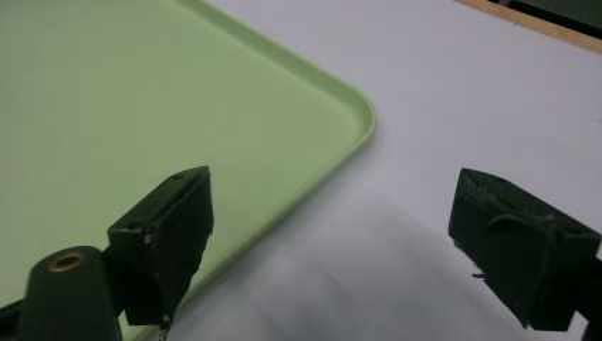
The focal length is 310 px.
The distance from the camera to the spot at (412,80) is 238 millimeters.
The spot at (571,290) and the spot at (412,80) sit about 201 millimeters from each other.
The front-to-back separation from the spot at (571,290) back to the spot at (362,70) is 178 millimeters.
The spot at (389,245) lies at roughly 150 millimeters from the camera.
